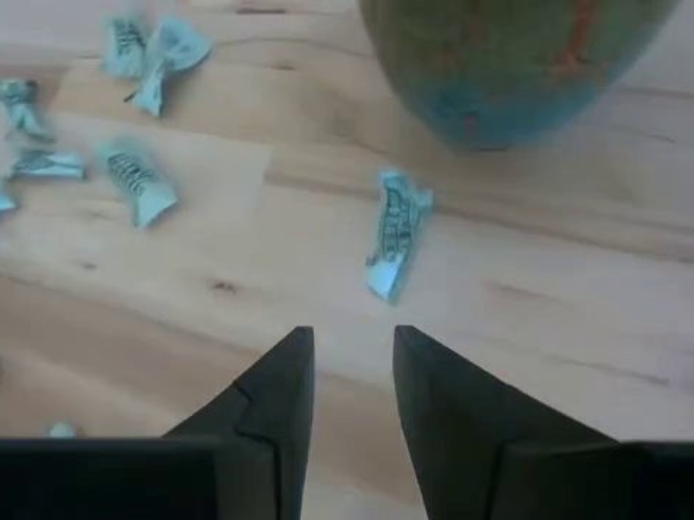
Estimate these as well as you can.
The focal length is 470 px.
> please estimate depth for the point at (90, 406)
Roughly is fine.
The distance from the camera to the point at (90, 406) comes out to 20cm.
> Check whether the distance from the camera to the mug seen at (511, 58) exceeds 8cm. Return a boolean.
True
> What's the additional depth of the point at (75, 221) compared with the single sachet seen at (395, 231)? Roughly is fine.
Along the optical axis, the point at (75, 221) is offset behind the single sachet seen at (395, 231) by 4cm.
> Is the camera closer to the point at (156, 135) than to the point at (477, 54)? Return a boolean.
False
> closer one? the point at (340, 444) / the point at (114, 345)
Of the point at (340, 444) and the point at (114, 345), the shallower in depth is the point at (340, 444).
> is the camera less than 8cm away from the point at (658, 246)
Return a boolean.
False
> How far apart, point to point, are the point at (658, 246) and the mug seen at (511, 58)? Roughly is fine.
The actual distance between the point at (658, 246) and the mug seen at (511, 58) is close to 10cm.
> How far from the single sachet seen at (395, 231) is the point at (90, 406)? Roughly is fine.
The vector from the point at (90, 406) to the single sachet seen at (395, 231) has a length of 16cm.
